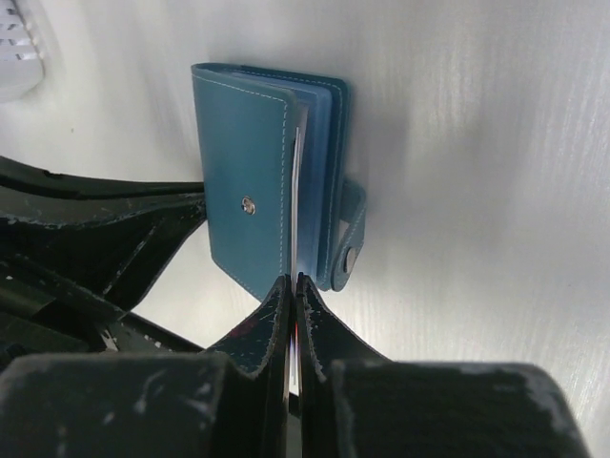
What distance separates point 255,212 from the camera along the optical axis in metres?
0.168

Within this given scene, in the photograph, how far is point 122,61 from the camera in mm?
221

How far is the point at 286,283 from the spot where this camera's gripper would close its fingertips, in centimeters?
1.9

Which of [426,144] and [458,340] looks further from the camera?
[458,340]

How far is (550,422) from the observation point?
0.031m

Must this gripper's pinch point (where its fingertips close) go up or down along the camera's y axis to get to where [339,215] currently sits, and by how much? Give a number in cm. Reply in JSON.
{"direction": "up", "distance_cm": 2.8}

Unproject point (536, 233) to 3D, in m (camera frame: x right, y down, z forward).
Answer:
(0.081, 0.000, 0.130)

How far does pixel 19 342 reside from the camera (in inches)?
5.73

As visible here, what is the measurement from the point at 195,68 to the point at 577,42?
13.8 centimetres

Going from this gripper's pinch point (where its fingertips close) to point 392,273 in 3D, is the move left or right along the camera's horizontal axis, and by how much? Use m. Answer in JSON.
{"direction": "right", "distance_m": 0.044}

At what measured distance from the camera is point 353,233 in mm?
161

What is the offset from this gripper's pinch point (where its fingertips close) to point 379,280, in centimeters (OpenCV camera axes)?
(3.9, 0.3, 2.9)

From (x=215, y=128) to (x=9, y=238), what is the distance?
9.0cm

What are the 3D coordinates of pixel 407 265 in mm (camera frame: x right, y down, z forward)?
(46, 15, 166)

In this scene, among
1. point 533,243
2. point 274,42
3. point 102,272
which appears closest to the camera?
point 533,243

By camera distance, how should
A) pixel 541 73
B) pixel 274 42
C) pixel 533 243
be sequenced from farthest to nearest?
pixel 274 42, pixel 533 243, pixel 541 73

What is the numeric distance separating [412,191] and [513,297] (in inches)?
2.24

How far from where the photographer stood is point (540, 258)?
0.435ft

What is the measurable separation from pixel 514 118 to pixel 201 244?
19.7cm

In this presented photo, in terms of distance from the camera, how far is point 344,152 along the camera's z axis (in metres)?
0.150

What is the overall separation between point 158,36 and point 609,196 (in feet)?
0.691

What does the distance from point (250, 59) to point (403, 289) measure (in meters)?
0.126

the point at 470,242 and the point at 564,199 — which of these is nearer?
the point at 564,199

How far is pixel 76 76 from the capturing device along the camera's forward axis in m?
0.256

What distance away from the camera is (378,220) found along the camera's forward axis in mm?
165

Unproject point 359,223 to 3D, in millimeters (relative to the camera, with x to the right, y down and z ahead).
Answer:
(24, -4, 163)

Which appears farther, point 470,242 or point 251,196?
point 251,196
